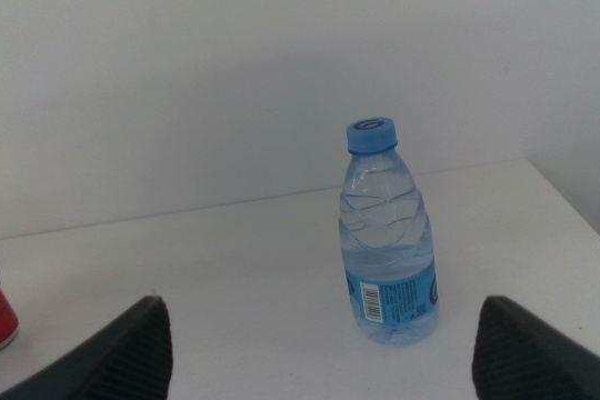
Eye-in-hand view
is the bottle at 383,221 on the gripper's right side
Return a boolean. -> True
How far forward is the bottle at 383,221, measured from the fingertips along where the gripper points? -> 0.204 m
